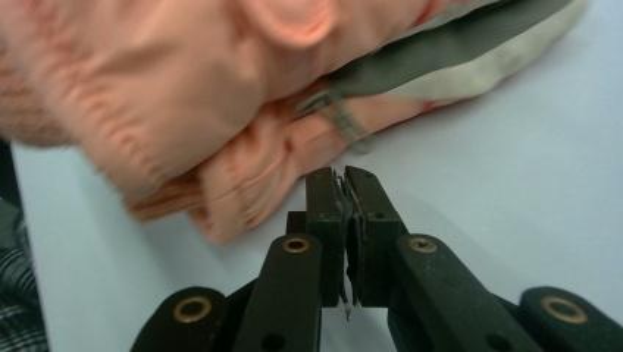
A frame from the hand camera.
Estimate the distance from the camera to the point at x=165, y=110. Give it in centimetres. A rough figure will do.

9

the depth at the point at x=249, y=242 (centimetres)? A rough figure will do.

14

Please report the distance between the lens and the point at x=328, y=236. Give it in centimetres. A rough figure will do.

8

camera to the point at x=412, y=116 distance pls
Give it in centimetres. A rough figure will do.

16

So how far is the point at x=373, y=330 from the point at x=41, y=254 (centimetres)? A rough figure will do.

16

